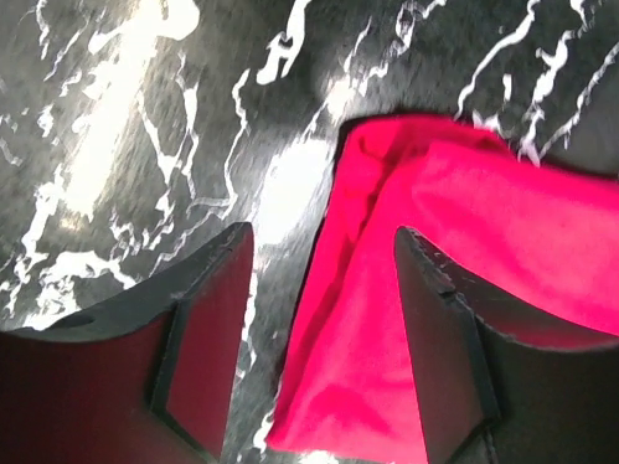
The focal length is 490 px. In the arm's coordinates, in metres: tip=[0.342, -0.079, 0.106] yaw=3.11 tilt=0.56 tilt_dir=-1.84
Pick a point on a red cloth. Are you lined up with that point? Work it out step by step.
Red cloth: at (604, 253)
Going straight down, the gripper lands at: (296, 154)
Error right in the picture ≈ 0.159 m
Error up in the picture ≈ -0.049 m
Picture right, in the arm's axes = (cos(yaw), sin(yaw)) = (cos(3.11), sin(3.11)) = (-1.000, 0.032)
Picture up, in the arm's axes = (-sin(yaw), cos(yaw)) = (-0.032, -1.000)
Move = error right · picture right + error up · picture up = 0.159 · (-1.000, 0.032) + (-0.049) · (-0.032, -1.000) = (-0.157, 0.054) m
New position = tip + move = (0.342, -0.079) + (-0.157, 0.054) = (0.185, -0.025) m
Distance to move = √((-0.157)² + 0.054²) = 0.166 m
Lined up (within 0.02 m)? 0.166 ≥ 0.02, so no
